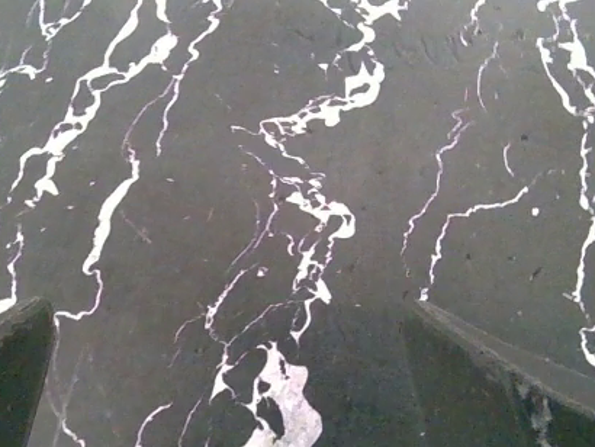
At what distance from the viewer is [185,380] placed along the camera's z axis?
200 mm

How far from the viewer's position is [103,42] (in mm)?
300

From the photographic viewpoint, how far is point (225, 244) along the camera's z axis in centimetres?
22.9

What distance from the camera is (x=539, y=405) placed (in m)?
0.088

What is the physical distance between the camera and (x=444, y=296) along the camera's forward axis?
0.691ft

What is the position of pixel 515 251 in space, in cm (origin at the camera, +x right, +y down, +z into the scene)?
(7.9, 1.1, 21.8)

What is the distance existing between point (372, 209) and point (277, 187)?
4.0 cm

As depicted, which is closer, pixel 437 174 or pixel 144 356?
pixel 144 356

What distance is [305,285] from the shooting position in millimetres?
217

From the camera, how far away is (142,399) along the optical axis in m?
0.198

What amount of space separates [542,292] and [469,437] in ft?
0.367

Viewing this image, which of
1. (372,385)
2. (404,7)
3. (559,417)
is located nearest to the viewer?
(559,417)

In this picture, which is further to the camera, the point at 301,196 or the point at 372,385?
the point at 301,196

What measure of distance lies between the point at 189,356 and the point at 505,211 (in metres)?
0.132

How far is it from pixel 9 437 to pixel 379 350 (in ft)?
0.413

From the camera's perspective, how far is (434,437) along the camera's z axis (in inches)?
5.15

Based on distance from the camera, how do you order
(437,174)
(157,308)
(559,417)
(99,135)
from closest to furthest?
(559,417) → (157,308) → (437,174) → (99,135)

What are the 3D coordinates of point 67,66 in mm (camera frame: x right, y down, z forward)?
(-122, -84, 293)

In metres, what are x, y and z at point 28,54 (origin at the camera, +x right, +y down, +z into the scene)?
(-0.148, -0.094, 0.301)

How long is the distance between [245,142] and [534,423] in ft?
0.618

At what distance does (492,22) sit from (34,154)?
22.6 cm

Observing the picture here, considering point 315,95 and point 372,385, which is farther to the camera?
point 315,95

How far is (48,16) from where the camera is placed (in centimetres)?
31.6
